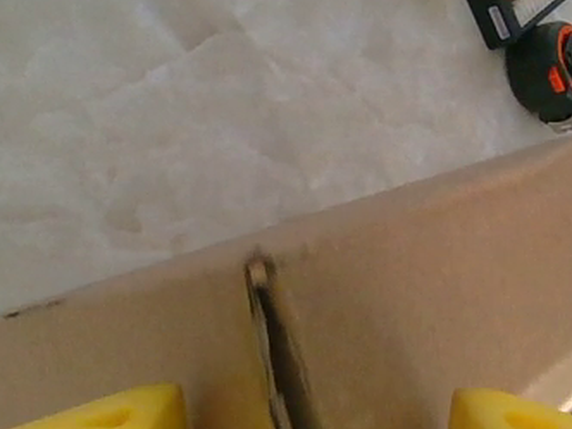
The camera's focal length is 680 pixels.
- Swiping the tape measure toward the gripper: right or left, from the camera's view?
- Left.
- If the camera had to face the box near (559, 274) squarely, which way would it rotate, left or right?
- Right.
